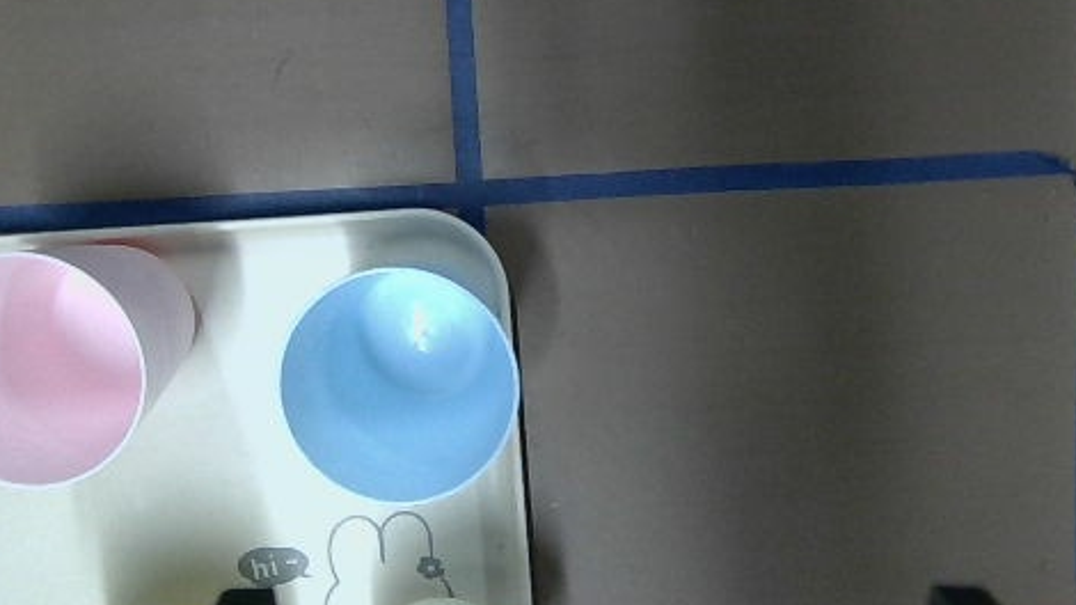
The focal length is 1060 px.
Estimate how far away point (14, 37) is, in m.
0.402
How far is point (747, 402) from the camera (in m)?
0.420
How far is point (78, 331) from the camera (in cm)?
40.5
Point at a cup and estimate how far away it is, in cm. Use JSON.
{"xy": [399, 372], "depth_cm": 41.6}
